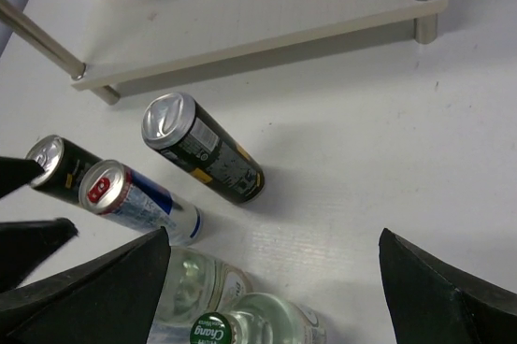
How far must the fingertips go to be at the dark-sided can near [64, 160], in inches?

I estimate 11.2 in.

